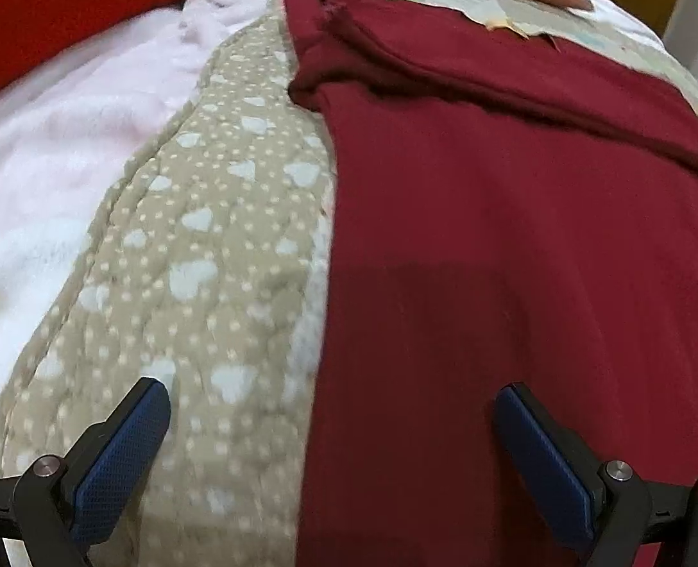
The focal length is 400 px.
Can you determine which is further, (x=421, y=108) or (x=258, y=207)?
(x=421, y=108)

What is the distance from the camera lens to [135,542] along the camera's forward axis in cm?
8.3

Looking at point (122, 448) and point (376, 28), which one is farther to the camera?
point (376, 28)

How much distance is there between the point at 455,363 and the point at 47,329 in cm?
14.0

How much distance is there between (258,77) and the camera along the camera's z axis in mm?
219

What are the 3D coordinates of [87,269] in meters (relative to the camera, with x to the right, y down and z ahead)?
(-0.099, -0.005, 0.127)

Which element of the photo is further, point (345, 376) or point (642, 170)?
point (642, 170)

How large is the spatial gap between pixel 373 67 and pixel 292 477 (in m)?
0.199

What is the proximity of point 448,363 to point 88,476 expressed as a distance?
105 mm

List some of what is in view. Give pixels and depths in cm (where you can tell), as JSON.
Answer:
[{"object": "red blanket", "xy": [16, 8]}, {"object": "dark red garment", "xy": [529, 258], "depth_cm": 14.7}]

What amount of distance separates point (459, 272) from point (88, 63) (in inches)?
13.47

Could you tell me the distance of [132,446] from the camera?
8.2 centimetres

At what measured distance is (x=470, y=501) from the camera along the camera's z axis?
9.8 centimetres

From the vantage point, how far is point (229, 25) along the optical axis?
28.8 centimetres

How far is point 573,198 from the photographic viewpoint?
174mm

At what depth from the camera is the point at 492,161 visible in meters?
0.178

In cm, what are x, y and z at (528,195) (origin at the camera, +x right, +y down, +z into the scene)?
(8.4, -4.1, 16.8)

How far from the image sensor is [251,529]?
0.308 ft
